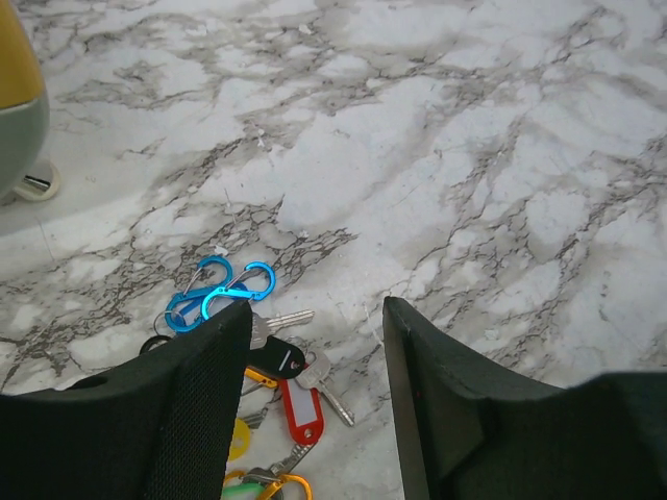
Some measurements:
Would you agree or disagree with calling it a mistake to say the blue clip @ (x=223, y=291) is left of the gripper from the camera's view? disagree
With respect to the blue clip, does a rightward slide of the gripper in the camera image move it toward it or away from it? away from it
